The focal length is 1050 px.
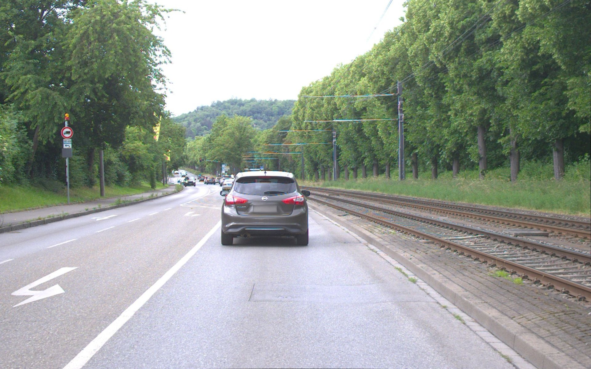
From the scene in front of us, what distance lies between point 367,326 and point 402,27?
234ft

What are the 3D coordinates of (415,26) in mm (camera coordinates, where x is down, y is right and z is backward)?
(-10571, 8421, -72821)

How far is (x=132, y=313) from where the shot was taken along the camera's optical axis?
10998 mm

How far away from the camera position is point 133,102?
62.0 meters

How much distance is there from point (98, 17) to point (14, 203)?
15651mm

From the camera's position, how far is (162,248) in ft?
67.0

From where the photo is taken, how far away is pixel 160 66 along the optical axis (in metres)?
58.1

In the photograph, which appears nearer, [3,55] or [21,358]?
[21,358]

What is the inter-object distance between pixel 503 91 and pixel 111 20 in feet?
69.7

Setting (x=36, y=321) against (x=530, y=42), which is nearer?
(x=36, y=321)

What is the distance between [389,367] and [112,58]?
49.5 m

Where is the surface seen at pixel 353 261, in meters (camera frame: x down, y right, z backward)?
(1.35, 1.01, -17.69)

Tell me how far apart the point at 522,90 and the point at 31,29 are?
26.5 m

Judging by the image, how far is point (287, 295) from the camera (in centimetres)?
1278

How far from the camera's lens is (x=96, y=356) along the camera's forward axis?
335 inches

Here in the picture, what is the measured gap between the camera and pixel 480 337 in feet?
31.8

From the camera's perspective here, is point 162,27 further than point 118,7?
Yes

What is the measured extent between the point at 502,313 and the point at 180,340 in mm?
3172

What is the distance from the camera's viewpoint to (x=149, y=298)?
12.2 m

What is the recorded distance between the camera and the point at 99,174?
7537 centimetres

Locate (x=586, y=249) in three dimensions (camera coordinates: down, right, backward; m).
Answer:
(1.31, 5.59, -20.09)

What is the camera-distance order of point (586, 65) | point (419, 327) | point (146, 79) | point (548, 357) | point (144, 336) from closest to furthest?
1. point (548, 357)
2. point (144, 336)
3. point (419, 327)
4. point (586, 65)
5. point (146, 79)

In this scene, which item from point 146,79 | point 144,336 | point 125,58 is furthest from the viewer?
point 146,79
